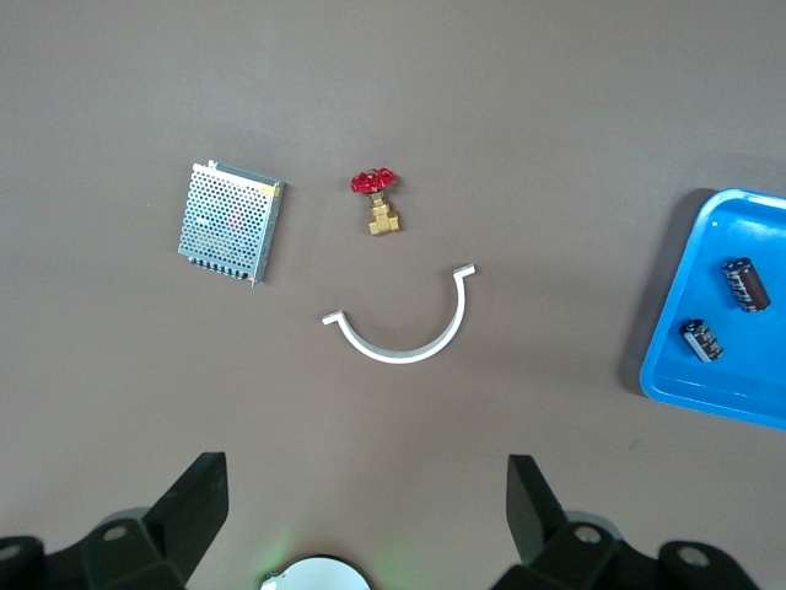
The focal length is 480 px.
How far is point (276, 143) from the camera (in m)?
0.574
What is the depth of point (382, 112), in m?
0.558
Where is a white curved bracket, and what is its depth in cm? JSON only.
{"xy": [397, 357], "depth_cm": 60.7}
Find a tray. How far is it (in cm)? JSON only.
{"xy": [741, 386], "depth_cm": 60.3}
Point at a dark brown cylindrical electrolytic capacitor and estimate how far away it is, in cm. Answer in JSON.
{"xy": [741, 273], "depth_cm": 54.7}
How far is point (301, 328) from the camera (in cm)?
62.4
